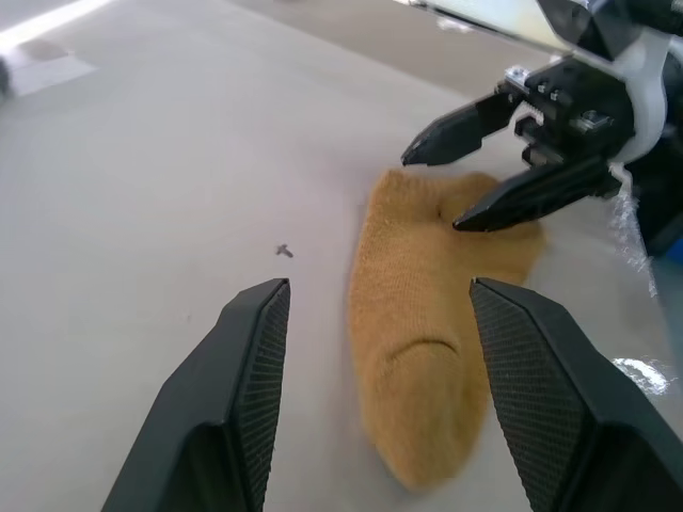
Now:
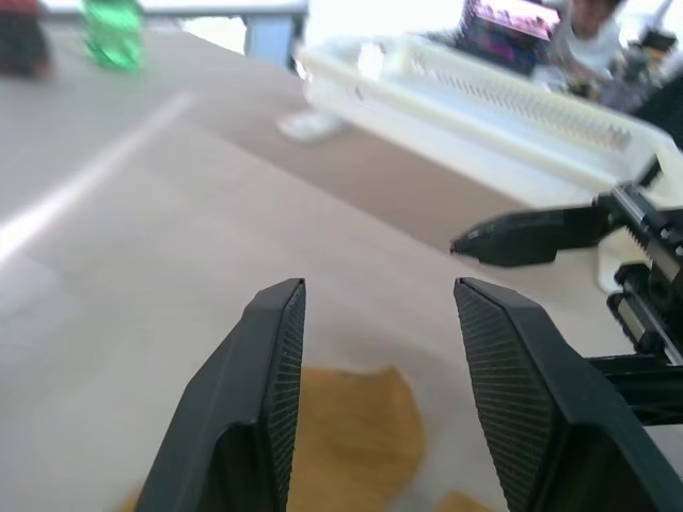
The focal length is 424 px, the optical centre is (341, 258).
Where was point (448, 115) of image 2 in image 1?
out of view
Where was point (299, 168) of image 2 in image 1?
[272, 14]
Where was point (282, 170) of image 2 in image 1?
[257, 14]
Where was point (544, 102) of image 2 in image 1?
out of view
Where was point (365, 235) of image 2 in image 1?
[331, 54]
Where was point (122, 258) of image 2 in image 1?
[120, 47]
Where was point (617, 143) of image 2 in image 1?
out of view
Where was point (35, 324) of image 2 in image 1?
[54, 71]
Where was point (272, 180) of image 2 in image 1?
[248, 19]
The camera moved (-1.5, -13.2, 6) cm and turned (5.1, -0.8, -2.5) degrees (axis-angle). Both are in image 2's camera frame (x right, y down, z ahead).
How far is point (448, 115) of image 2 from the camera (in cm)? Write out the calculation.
Same point in image 1: out of view, so can't triangulate
Estimated depth ~ 31.8 cm
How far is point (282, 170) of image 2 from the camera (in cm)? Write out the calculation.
Same point in image 1: (257, 14)
Lens distortion: small
Without the rotation = (257, 14) rotated by (-5.1, 0.8, 2.5) degrees = (276, 59)
Disparity in y = 59 - 170 = -111 px
Pixels from centre = 59 - 258 = -199 px
Depth = (focal length * move down - pixels from centre * move ahead) / disparity = (424 * (-13.2) - (-199) * 6) / (-111) = (-5596.8 - (-1194)) / (-111) = -4402.8 / (-111) = 39.7 cm
